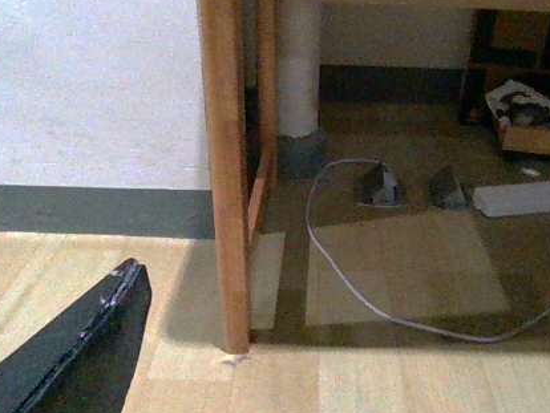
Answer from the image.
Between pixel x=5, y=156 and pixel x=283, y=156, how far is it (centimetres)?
about 52.8 cm
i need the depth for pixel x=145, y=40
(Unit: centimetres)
about 87.1 cm
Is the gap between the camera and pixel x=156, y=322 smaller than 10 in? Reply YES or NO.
NO
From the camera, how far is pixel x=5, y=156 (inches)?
about 40.7 in
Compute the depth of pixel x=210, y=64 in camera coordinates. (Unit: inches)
about 21.0 in
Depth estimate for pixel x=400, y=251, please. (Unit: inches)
about 37.0 in
